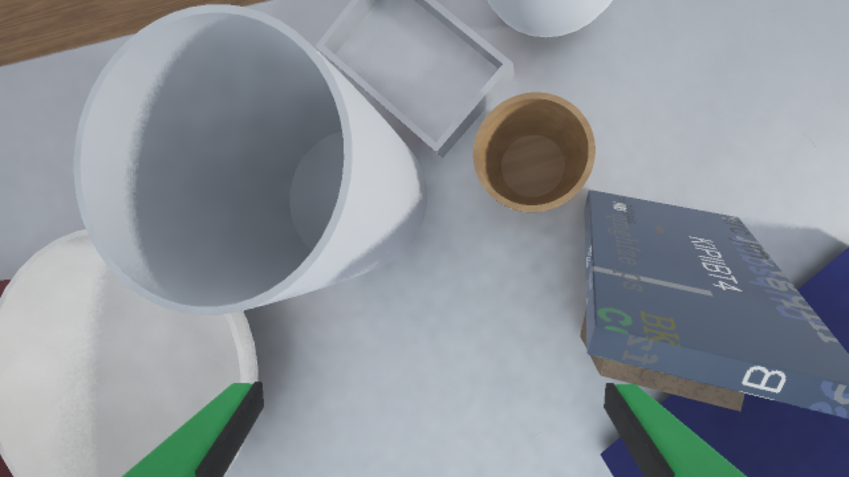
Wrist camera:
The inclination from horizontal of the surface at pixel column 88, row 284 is 50 degrees.
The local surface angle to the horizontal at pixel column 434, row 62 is 0 degrees.
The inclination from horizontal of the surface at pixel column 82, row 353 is 39 degrees.
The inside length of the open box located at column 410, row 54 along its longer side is 0.08 m.
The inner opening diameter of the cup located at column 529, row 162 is 0.05 m.
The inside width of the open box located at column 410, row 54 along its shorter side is 0.05 m.
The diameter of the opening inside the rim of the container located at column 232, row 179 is 0.09 m.
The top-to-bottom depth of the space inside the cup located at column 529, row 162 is 0.04 m.
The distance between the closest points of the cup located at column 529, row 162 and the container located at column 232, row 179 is 0.03 m.
